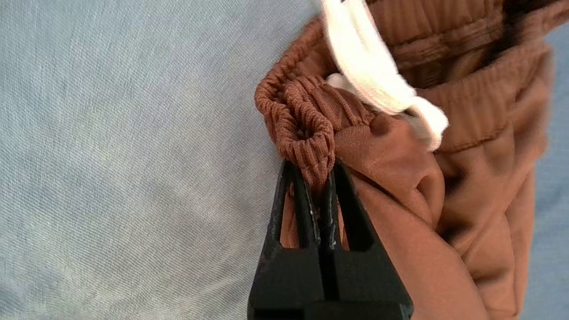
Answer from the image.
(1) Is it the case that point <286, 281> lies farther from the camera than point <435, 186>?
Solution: no
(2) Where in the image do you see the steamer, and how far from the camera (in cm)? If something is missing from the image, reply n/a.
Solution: n/a
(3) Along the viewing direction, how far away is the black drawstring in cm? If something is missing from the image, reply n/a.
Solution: n/a
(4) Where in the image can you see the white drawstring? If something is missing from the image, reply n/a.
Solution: <377, 84>
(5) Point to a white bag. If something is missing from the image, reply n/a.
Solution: n/a
